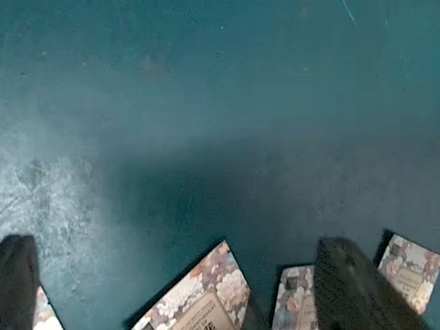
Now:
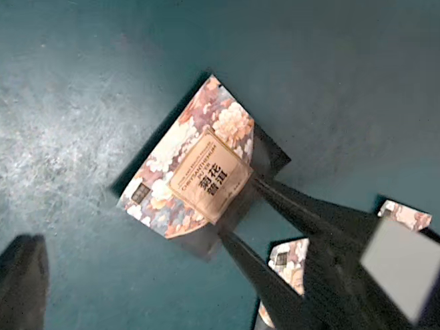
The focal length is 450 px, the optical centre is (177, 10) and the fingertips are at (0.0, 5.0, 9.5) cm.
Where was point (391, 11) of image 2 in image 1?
[388, 52]
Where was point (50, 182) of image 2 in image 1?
[84, 183]
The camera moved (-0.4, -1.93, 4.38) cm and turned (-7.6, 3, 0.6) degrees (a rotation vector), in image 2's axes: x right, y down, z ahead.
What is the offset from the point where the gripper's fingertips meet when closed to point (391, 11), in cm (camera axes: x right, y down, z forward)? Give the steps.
Same point in image 1: (388, 52)
Lens distortion: small
Without the rotation = (388, 52) rotated by (7.6, -3, -0.6) degrees = (359, -10)
Shift in x = 359 − 391 = -32 px
Pixels from centre = 359 − 177 = 182 px
Depth = (focal length × move right − pixels from centre × move ahead) ÷ shift = (450 × (-0.4) − 182 × 4.38) ÷ (-32) = (-180 − 797.16) ÷ (-32) = -977.16 ÷ (-32) = 30.5 cm
Right of the camera = (x − centre x) × depth ÷ focal length = (391 − 177) × 30.5 ÷ 450 = 14.5 cm
Down from the camera = (y − centre y) × depth ÷ focal length = (11 − 10) × 30.5 ÷ 450 = 0.1 cm
From the fingertips = (right, down, depth) − fingertips = (14.5, 0.1, 30.5) − (0.0, 5.0, 9.5) = (14.5, -4.9, 21.0) cm
Would closing now pinch that exact spot? no
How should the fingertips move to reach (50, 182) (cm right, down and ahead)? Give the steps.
Same point in image 1: (84, 183)
Lens distortion: small
Without the rotation = (84, 183) rotated by (7.6, -3, -0.6) degrees = (65, 120)
Shift in y = 120 − 182 = -62 px
Pixels from centre = 120 − 10 = 110 px
Depth = (focal length × move down − pixels from centre × move ahead) ÷ shift = (450 × (-1.93) − 110 × 4.38) ÷ (-62) = (-868.5 − 481.8) ÷ (-62) = -1350.3 ÷ (-62) = 21.8 cm
Right of the camera ≈ -6.2 cm
Down from the camera ≈ 7.8 cm
From the fingertips = (right, down, depth) − fingertips = (-6.2, 7.8, 21.8) − (0.0, 5.0, 9.5) = (-6.2, 2.8, 12.3) cm
Would closing now pinch that exact spot? no
